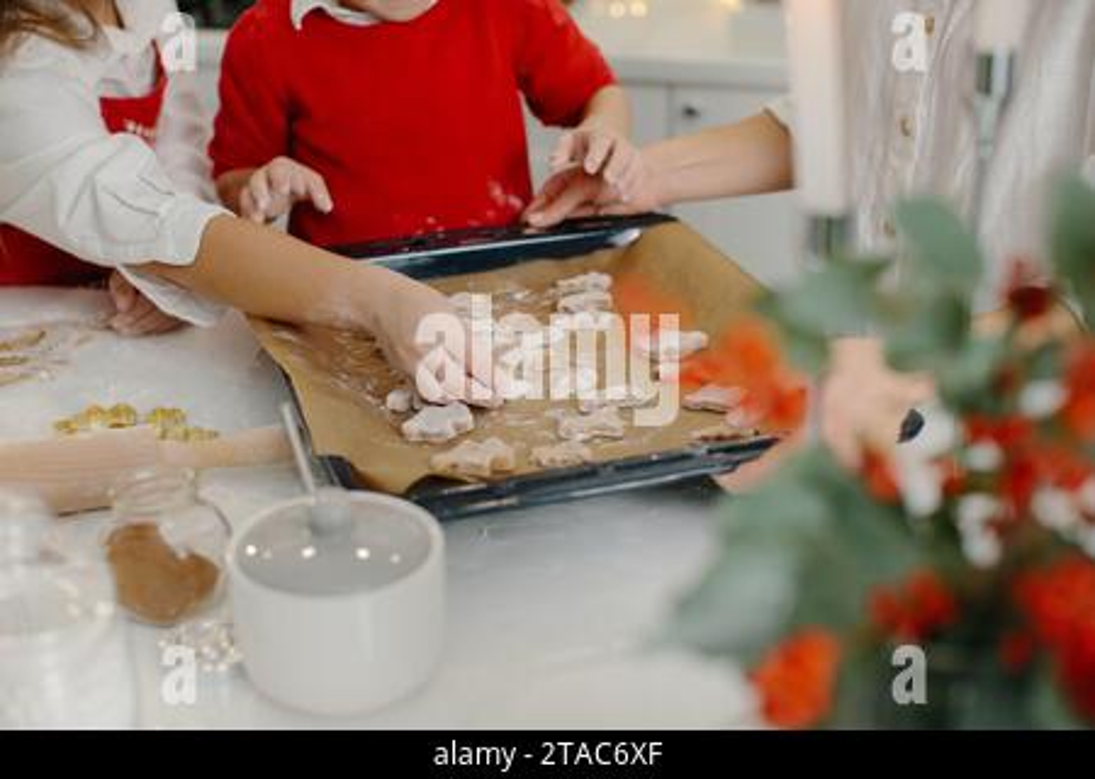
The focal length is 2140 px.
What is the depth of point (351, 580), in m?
1.315
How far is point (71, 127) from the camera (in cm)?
181.2
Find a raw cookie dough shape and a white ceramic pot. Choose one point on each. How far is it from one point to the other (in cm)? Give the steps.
Raw cookie dough shape: at (475, 458), depth ≈ 154.0 cm
White ceramic pot: at (339, 602), depth ≈ 129.4 cm
Gap in the image plane ≈ 10.8 cm
Depth gap = 154.0 - 129.4 = 24.6 cm
Distance = sqrt(gap in the image plane^2 + depth gap^2) = sqrt(10.8^2 + 24.6^2) = 26.9 cm
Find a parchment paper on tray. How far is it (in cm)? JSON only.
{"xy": [524, 424], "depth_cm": 164.2}
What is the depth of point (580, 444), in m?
1.594
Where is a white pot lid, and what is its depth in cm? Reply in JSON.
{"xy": [337, 546], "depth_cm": 133.8}
